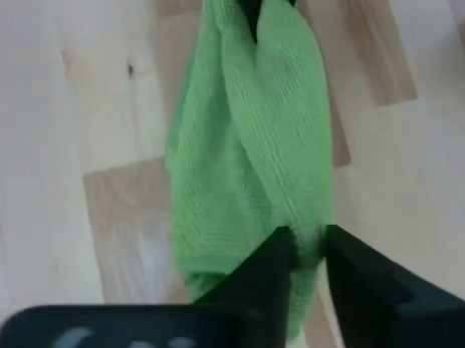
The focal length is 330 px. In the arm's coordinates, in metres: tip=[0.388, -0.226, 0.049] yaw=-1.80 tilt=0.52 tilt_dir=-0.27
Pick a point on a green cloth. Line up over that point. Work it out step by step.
Green cloth: at (249, 141)
Spot straight below the gripper: (306, 240)
Gap right in the picture ≈ -0.020 m
Gap up in the picture ≈ 0.036 m
Picture right, in the arm's axes = (cos(yaw), sin(yaw)) = (cos(-1.80), sin(-1.80)) = (-0.227, -0.974)
Picture up, in the arm's axes = (-sin(yaw), cos(yaw)) = (0.974, -0.227)
Move = gap right × picture right + gap up × picture up = -0.020 × (-0.227, -0.974) + 0.036 × (0.974, -0.227) = (0.040, 0.011) m
Goal = tip + move = (0.388, -0.226) + (0.040, 0.011) = (0.428, -0.215) m
Length of the move = √(0.040² + 0.011²) = 0.041 m
Lined up before the move (within 0.02 m)? 0.041 ≥ 0.02, so no
